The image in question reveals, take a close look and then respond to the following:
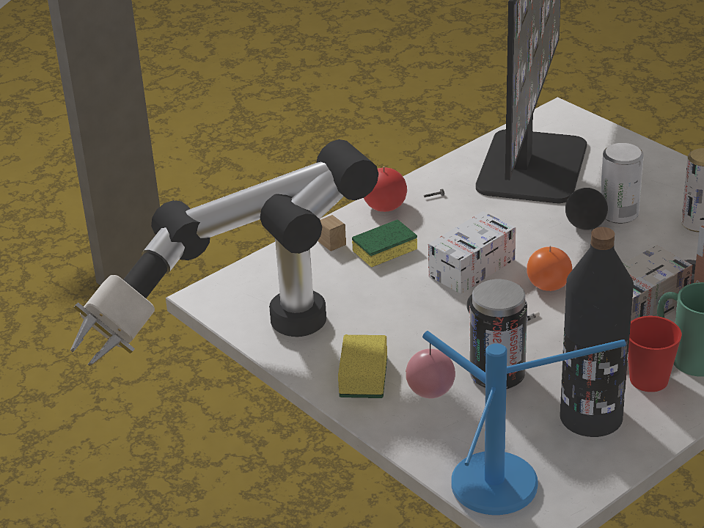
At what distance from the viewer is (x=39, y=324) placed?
12.180 feet

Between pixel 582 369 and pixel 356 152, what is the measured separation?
1.549ft

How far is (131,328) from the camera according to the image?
2.175m

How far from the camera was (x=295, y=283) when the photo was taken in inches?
89.20

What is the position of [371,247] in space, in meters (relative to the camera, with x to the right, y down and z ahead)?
(0.031, -0.027, 2.444)

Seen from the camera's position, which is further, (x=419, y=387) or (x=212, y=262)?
(x=212, y=262)

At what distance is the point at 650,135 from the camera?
4.331m

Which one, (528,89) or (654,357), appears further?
(528,89)

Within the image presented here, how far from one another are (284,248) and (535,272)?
15.87 inches

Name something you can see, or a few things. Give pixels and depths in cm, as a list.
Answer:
- sponge (384,243): 245.2 cm
- ball (430,373): 198.9 cm

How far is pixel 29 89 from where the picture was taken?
15.481 ft

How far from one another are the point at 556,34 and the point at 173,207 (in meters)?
0.854

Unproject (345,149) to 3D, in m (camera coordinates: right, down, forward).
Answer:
(-0.010, -0.168, 2.223)

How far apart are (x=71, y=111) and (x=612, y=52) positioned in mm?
1944

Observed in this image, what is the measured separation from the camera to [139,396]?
347.0 centimetres

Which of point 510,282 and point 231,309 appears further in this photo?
point 231,309

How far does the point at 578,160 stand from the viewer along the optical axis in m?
2.671

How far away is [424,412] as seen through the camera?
214.9cm
